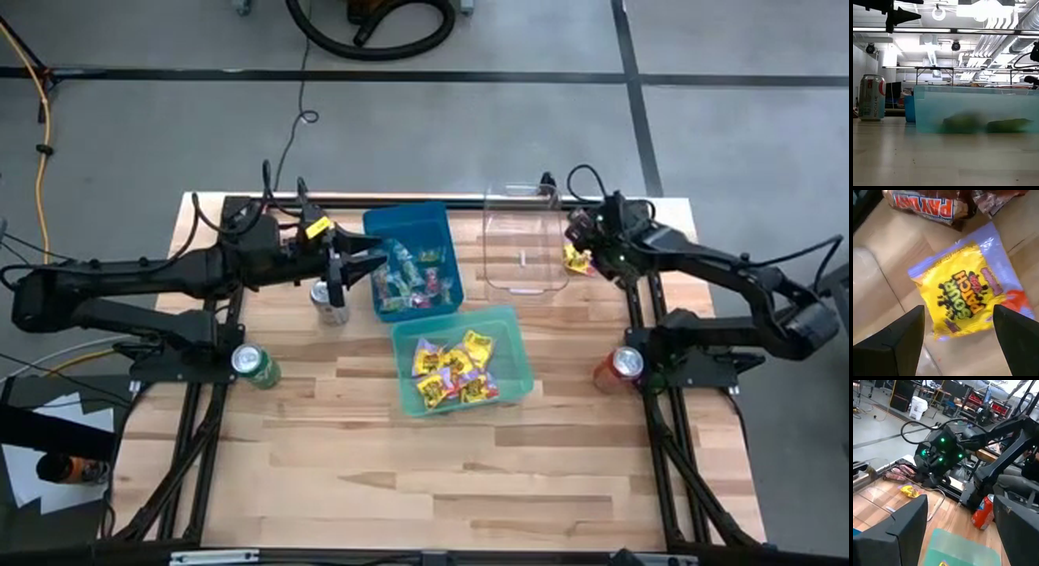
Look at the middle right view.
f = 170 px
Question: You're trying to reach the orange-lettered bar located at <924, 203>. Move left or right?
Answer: left

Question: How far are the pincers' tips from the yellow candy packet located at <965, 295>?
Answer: 3.4 cm

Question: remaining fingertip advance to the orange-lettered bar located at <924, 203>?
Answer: 4.9 cm

